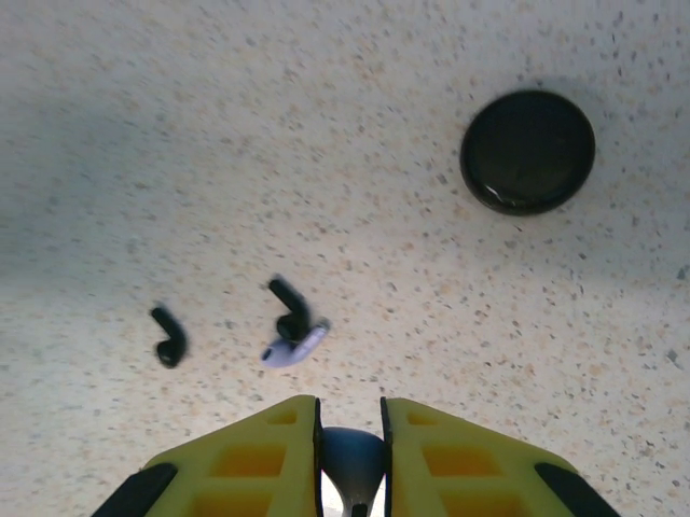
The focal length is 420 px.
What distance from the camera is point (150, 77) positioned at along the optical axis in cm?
23.0

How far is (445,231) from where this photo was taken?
18.3cm

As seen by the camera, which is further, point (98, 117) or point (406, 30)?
point (98, 117)

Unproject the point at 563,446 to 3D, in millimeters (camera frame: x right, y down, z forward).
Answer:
(87, 74, 167)

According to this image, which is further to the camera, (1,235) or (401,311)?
(1,235)

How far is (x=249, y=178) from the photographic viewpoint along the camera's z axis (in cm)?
21.1

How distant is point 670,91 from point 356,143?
0.126 metres

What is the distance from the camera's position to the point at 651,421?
160 mm

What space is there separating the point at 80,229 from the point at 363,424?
7.51 inches

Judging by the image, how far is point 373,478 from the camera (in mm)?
88

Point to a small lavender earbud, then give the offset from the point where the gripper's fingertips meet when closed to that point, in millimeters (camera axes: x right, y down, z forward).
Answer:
(354, 458), offset (0, 6, -5)

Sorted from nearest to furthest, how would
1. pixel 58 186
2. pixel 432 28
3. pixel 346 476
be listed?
pixel 346 476 → pixel 432 28 → pixel 58 186

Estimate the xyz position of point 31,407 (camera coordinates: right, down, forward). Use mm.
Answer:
(-184, 85, 244)

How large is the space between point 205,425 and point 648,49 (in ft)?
0.845

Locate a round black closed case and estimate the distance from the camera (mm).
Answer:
[528, 151], 157 mm

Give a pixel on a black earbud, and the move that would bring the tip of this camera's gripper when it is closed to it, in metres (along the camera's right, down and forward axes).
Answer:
(293, 315), offset (-0.026, -0.011, 0.101)

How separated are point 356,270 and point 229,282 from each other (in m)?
0.066

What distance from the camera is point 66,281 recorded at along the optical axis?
241 mm

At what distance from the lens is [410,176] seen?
0.189m

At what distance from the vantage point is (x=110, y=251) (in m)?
0.233
